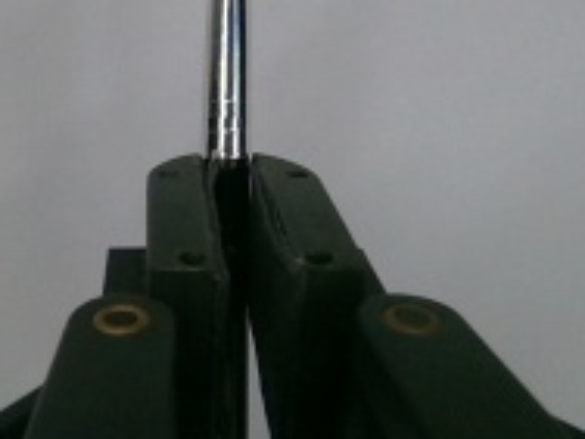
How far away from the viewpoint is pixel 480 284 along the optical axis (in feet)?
0.53

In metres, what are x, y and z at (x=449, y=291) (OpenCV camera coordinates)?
(0.033, 0.015, 0.159)

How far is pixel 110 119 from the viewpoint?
16.1cm

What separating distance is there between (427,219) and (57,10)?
0.347 ft

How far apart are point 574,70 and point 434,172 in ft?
0.14

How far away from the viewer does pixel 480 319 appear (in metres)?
0.16

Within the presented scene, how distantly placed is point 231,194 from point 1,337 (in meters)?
0.09

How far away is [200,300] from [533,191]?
11.6cm

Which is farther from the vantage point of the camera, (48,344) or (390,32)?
(390,32)

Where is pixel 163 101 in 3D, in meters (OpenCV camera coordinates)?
(-0.032, -0.029, 0.163)

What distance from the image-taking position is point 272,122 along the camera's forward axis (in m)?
0.16

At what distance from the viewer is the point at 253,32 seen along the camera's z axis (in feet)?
0.56

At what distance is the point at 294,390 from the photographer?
73mm

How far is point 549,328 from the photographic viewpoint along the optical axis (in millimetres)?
160

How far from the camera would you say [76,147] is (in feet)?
0.52
